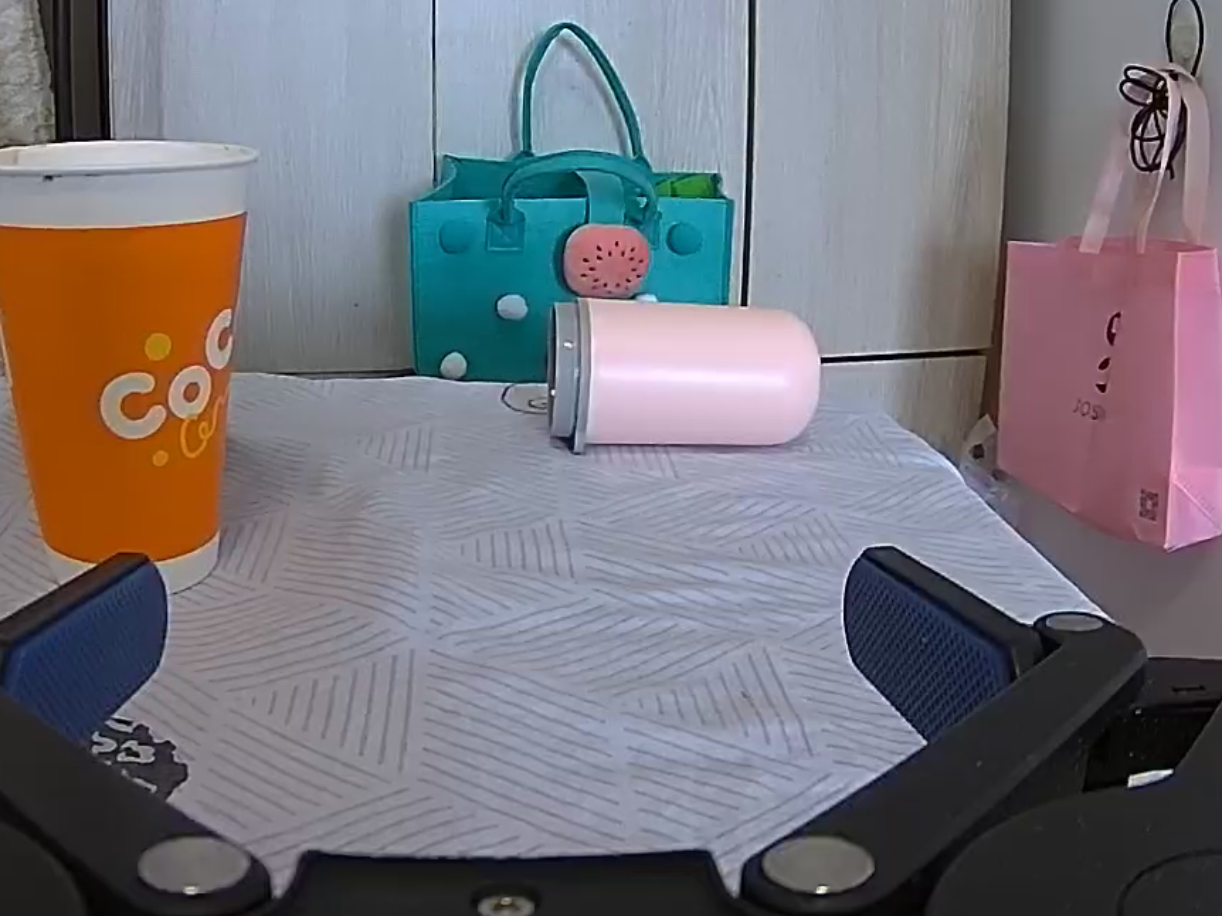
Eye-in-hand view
Q1. What length does the pink cup have? In cm, please.
A1. 11.6 centimeters

Q2. How far from the camera would you say the pink cup is? In cm, please.
A2. 43.1 centimeters

Q3. Judging by the image, how wide do you think the pink cup is? In cm, please.
A3. 6.0 centimeters

